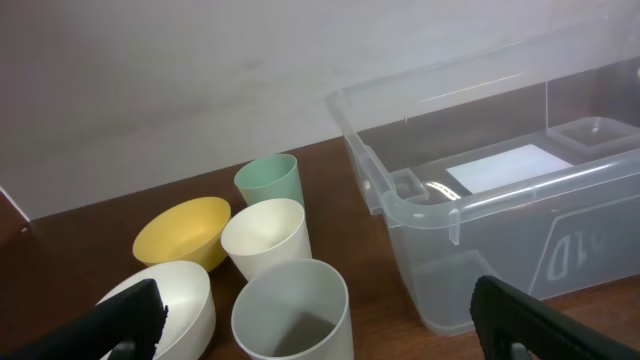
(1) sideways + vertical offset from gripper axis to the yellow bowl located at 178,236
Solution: Left: 18.9 centimeters and down: 18.3 centimeters.
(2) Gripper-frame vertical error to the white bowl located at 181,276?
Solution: Down: 15.8 centimeters.
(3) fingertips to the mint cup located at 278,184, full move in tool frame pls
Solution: Left: 4.5 centimeters, down: 8.3 centimeters and forward: 23.6 centimeters.
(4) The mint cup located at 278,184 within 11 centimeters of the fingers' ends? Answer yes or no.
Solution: No.
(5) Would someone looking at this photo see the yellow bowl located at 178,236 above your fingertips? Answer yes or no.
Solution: Yes.
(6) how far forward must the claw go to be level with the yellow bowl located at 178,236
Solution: ~28.2 centimeters.
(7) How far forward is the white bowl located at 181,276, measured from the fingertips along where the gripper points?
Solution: ~18.0 centimeters.
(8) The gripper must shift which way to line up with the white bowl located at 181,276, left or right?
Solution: Left.
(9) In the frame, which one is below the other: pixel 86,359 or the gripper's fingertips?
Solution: Pixel 86,359.
